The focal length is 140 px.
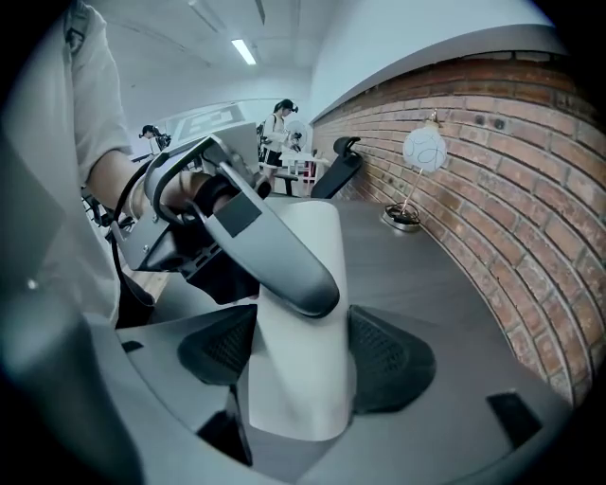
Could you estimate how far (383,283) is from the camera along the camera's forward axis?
27.8 centimetres

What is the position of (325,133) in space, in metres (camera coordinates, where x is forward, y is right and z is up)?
(2.101, 0.369, 1.848)

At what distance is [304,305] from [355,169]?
0.932 metres

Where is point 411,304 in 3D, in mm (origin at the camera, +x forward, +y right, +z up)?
(236, 219, -130)

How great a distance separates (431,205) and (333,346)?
64.2 cm

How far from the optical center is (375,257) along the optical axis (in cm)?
34.2

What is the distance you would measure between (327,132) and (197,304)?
2635mm

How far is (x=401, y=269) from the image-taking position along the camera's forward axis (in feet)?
1.020

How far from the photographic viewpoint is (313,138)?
126.65 inches

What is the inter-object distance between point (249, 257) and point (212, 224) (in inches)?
1.01

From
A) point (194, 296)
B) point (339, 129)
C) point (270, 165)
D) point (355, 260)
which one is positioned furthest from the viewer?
point (270, 165)

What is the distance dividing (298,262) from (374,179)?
3.281 feet

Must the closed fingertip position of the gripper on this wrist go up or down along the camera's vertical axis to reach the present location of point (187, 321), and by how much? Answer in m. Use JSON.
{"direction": "up", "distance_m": 0.019}

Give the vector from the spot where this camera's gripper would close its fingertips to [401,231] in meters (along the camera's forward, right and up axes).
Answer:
(0.341, 0.355, 0.085)

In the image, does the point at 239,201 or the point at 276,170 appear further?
the point at 276,170

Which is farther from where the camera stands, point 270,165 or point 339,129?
point 270,165

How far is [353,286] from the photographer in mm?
272

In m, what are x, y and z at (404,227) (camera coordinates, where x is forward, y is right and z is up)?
(0.442, 0.356, 0.046)

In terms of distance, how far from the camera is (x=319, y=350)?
6.3 cm

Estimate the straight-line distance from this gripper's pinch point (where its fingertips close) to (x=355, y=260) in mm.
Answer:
261

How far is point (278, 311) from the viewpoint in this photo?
7.5 cm

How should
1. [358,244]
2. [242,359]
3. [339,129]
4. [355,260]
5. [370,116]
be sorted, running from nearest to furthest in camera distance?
[242,359]
[355,260]
[358,244]
[370,116]
[339,129]

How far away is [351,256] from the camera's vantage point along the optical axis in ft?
1.114

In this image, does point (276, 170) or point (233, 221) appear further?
point (276, 170)

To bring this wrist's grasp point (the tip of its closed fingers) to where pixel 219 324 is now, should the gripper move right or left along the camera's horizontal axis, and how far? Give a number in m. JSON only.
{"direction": "left", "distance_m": 0.029}

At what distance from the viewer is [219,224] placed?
0.064m

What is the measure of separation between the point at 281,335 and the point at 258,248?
0.155ft
